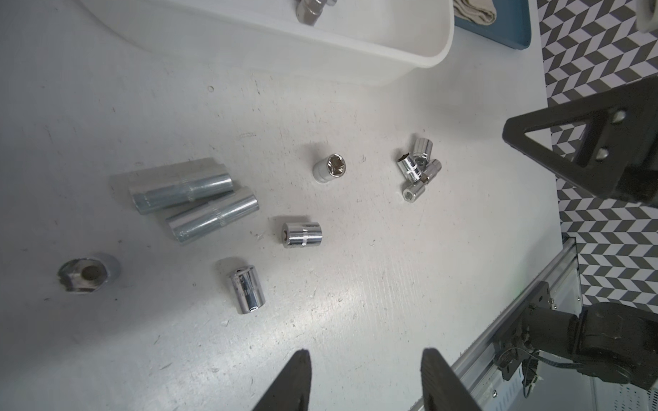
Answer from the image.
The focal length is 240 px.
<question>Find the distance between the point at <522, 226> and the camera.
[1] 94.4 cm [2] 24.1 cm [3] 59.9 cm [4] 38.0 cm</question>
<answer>4</answer>
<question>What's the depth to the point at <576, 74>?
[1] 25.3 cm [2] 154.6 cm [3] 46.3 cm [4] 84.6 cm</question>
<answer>3</answer>
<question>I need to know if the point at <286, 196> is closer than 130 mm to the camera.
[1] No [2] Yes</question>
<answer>1</answer>
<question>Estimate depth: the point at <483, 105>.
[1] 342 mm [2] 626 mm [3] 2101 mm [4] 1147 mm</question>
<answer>1</answer>
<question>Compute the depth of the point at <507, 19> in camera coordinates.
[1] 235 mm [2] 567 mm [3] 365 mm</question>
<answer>3</answer>
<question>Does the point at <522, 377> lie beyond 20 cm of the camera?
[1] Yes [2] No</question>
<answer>1</answer>
